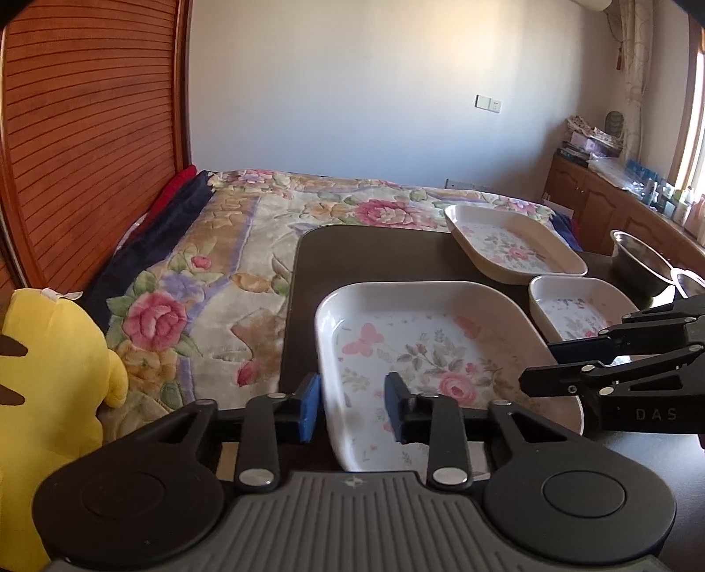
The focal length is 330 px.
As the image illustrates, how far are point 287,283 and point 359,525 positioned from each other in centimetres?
65.3

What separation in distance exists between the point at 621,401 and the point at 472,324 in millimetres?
129

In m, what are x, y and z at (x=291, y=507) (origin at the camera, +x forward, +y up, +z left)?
(0.052, -0.037, 0.012)

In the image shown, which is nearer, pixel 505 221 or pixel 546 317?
pixel 546 317

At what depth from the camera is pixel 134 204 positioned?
66.5 centimetres

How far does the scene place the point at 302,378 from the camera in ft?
0.580

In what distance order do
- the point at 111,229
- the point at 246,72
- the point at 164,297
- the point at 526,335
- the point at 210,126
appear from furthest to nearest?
1. the point at 210,126
2. the point at 246,72
3. the point at 111,229
4. the point at 164,297
5. the point at 526,335

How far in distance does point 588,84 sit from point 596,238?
1.149m

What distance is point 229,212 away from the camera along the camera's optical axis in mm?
833

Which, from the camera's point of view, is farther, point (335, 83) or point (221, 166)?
point (221, 166)

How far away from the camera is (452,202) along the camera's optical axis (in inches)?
46.32

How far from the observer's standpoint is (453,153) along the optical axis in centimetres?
181.5

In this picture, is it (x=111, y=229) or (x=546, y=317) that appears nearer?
(x=546, y=317)

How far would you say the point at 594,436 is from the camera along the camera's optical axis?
0.158 meters

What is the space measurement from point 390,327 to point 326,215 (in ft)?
2.647

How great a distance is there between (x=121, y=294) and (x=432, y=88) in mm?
1857

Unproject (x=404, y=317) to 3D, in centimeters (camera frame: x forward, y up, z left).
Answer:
(21.6, -0.7, -3.2)

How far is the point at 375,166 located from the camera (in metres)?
1.860

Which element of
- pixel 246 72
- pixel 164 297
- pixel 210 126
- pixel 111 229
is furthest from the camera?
pixel 210 126

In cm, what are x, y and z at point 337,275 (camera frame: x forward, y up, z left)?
(26.3, 2.6, 1.4)

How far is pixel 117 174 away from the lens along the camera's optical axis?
56.1 cm

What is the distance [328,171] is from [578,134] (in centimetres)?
164.9

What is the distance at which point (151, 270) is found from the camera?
21.23 inches
